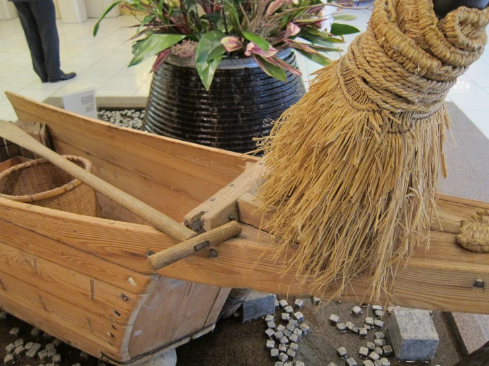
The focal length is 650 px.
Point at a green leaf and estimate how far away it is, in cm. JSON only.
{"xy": [154, 46], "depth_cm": 201.9}
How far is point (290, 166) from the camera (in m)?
1.423
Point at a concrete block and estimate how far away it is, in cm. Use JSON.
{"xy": [413, 334], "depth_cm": 189.2}
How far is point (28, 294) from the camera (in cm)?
188.3
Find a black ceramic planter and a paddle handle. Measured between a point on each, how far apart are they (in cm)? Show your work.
Black ceramic planter: at (221, 104), depth ≈ 214.4 cm
Paddle handle: at (193, 245), depth ≈ 143.8 cm
Offset across the image ≈ 39.9 cm
Depth offset = 214.4 − 143.8 = 70.6 cm
Distance = √(offset across the image² + depth offset²) = √(39.9² + 70.6²) = 81.1 cm
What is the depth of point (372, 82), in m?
1.278
